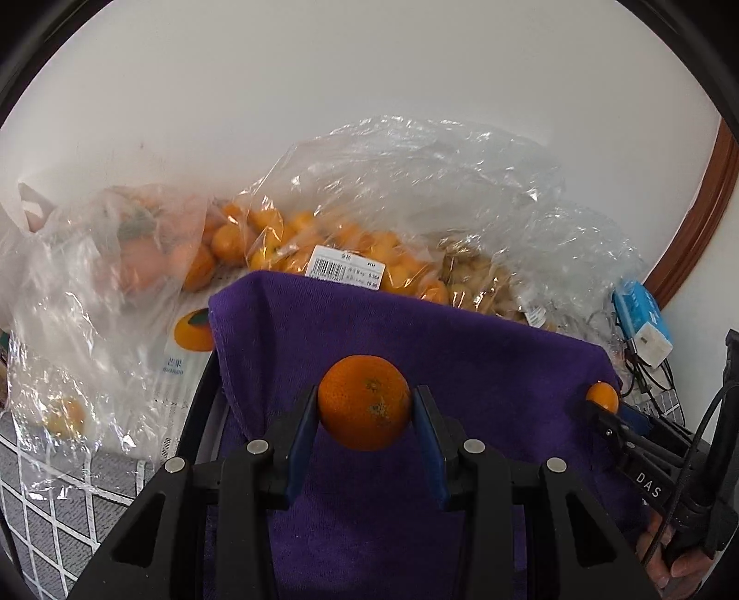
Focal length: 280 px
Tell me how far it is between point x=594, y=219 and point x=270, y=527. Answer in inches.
Looks like 15.1 inches.

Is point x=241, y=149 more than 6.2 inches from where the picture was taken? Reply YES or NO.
YES

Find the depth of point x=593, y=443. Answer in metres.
It's roughly 0.169 metres from the lens.

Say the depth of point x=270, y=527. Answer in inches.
Point x=270, y=527 sits about 4.3 inches away.

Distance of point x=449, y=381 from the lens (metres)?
It's about 0.189 metres away.

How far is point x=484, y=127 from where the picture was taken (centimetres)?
Estimated at 18.4 centimetres.

